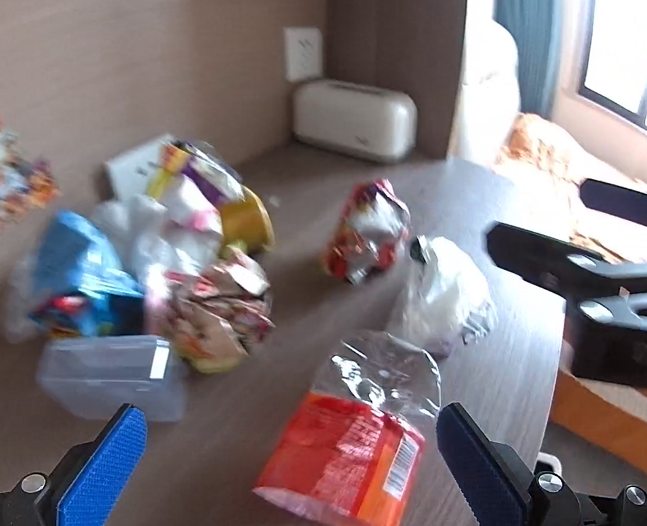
Query: distance the point at x=104, y=170 and the point at x=252, y=148
(in cm) Roughly is fine.
Result: ~23 centimetres
Query: I'm wondering how far the point at x=244, y=394 is from the point at x=520, y=448. (in cm) Roughly is fine.
Result: ~19 centimetres
Query: Tell me the distance from the camera to the point at x=354, y=246. (in cm) Roughly is fine.
Result: ~26 centimetres
Query: Please report the distance between the lens and the point at x=487, y=144. (in cm) Roughly is fine.
Result: ~91 centimetres
Query: hey which is further back, the point at x=104, y=170 or the point at x=185, y=360
Result: the point at x=104, y=170
Query: Is the point at x=520, y=448 more than 8.9 centimetres from where the picture was taken? True or false?
Result: true
Query: How far off is the point at x=244, y=394 from whoever took this picture? (in cm) Roughly is fine.
Result: ~21 centimetres
Query: Is the point at x=252, y=148 out past 20 centimetres from the camera? True or false?
Result: true
